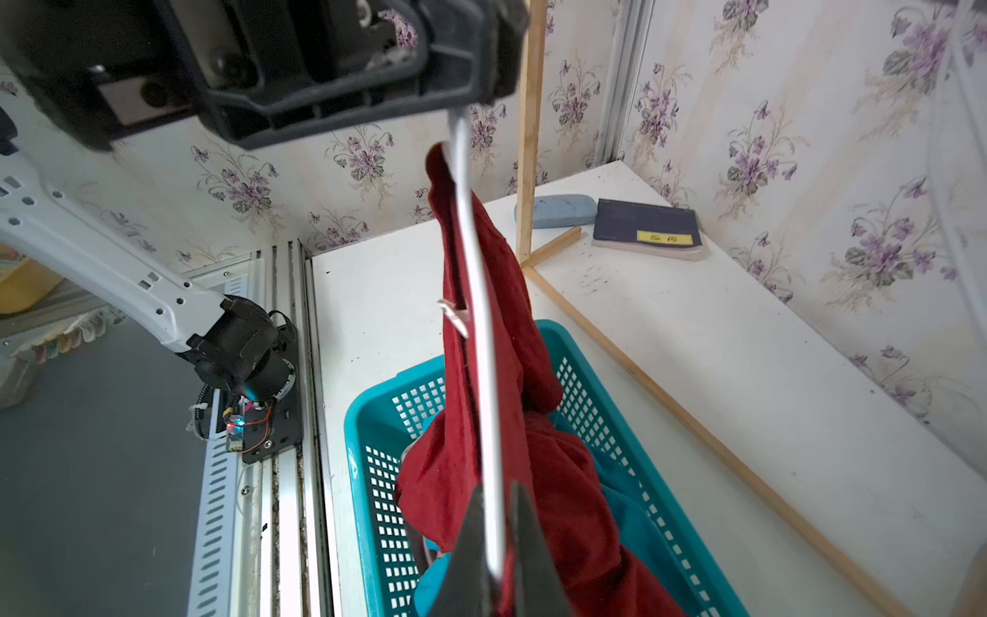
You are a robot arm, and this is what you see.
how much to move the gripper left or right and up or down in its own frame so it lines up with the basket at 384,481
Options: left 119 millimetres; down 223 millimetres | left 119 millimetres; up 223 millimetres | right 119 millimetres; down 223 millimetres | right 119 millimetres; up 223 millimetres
left 119 millimetres; down 223 millimetres
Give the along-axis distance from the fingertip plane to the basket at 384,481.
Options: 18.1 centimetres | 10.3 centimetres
18.1 centimetres
